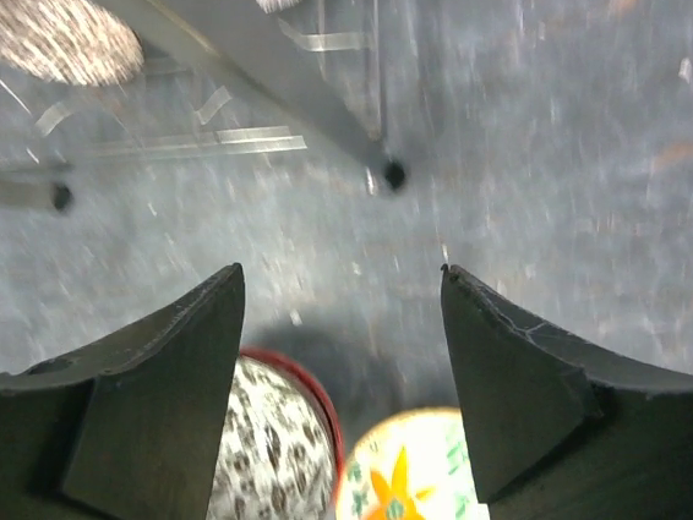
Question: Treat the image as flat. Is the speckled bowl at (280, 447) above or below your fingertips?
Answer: The speckled bowl at (280, 447) appears below the fingertips in the image.

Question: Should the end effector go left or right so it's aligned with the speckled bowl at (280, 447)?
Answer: Looks like left.

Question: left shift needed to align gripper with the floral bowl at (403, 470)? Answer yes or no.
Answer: No.

